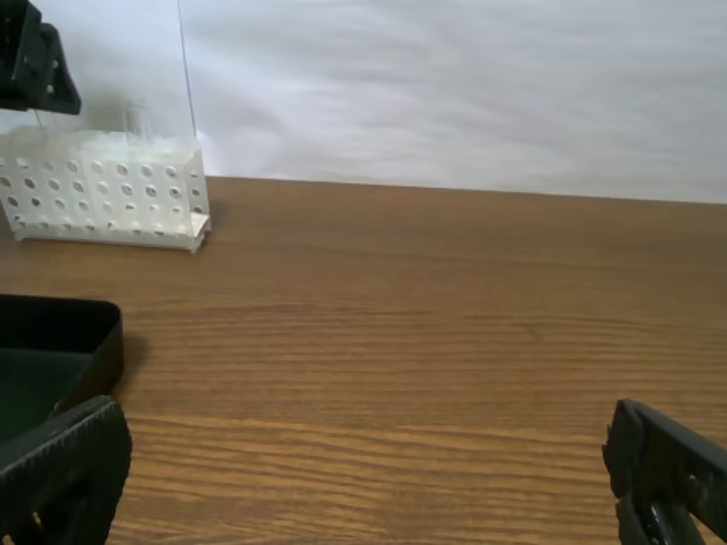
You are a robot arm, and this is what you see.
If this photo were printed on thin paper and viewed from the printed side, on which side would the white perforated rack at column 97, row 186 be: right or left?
left
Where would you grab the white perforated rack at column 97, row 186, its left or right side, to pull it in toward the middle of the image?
right
